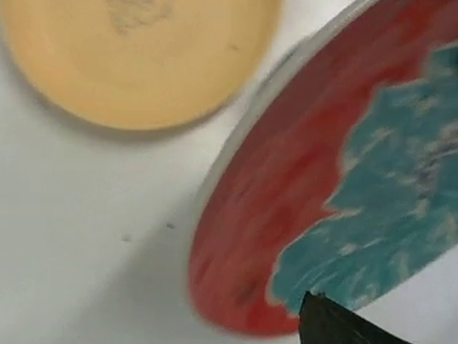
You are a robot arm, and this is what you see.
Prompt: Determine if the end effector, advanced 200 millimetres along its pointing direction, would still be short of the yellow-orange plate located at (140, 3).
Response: yes

